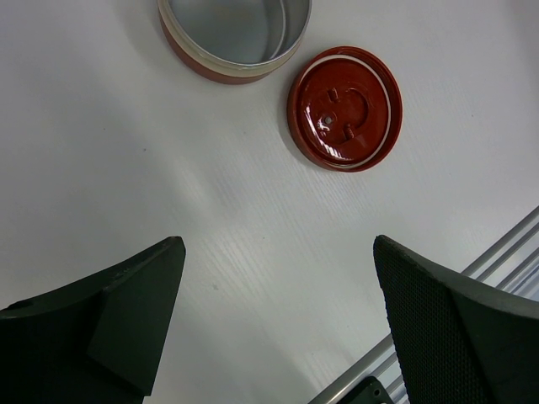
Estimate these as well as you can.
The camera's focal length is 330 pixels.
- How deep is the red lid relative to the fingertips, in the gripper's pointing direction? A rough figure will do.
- Approx. 8 inches.
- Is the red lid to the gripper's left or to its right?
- That's right.
